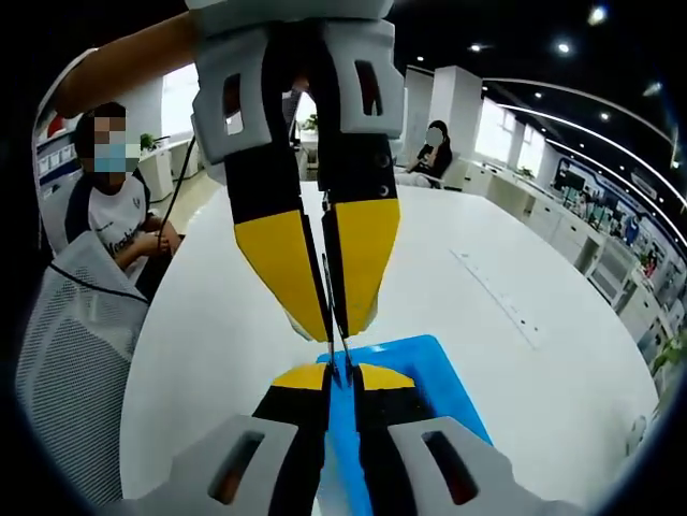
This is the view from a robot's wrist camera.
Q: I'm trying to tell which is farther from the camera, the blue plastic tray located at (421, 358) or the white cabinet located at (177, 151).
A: The white cabinet
